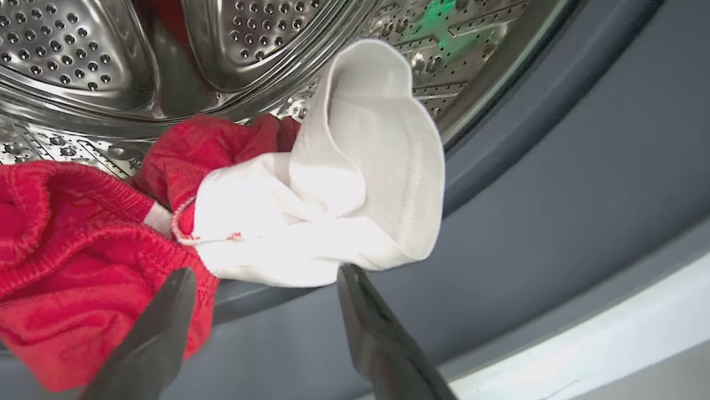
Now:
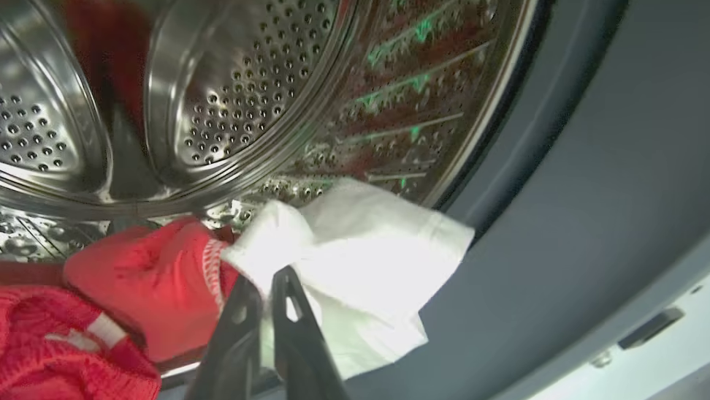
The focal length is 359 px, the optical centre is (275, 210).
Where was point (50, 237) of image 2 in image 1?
[110, 157]
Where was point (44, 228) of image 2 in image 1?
[103, 149]
